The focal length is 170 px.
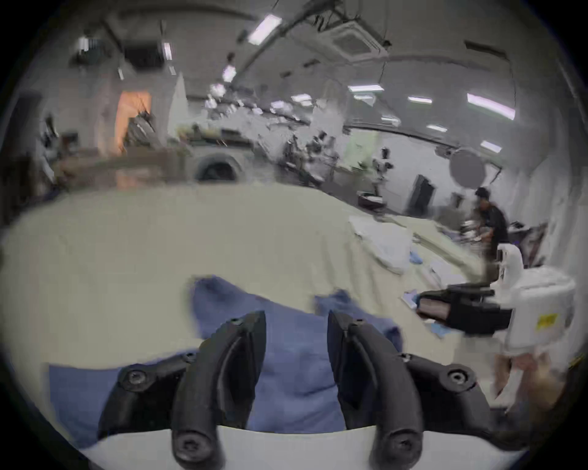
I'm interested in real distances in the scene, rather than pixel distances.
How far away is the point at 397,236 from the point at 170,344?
786mm

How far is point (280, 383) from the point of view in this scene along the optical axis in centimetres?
16.7

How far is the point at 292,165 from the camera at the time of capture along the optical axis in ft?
21.405

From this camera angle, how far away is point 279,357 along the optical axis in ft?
0.661

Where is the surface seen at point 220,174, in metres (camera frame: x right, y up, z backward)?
(-0.639, 0.529, -1.358)

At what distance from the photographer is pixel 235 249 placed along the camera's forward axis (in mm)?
399

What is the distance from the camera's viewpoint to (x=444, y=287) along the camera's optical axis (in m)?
0.413

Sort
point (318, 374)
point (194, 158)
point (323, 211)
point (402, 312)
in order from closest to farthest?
point (318, 374), point (402, 312), point (323, 211), point (194, 158)

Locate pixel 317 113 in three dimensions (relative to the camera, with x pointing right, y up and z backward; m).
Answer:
(0.920, 4.927, -5.897)

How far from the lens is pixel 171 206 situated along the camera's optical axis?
0.511 metres

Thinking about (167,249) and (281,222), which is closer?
(167,249)

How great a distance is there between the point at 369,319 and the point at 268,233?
35.1cm

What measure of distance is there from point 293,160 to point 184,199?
665.6 centimetres

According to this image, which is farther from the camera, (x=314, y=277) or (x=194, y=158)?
(x=194, y=158)

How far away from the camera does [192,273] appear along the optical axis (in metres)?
0.297

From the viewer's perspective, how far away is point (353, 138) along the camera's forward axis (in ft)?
16.094

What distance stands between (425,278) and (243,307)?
1.731ft

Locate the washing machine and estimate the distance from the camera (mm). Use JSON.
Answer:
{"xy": [217, 168], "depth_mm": 1313}
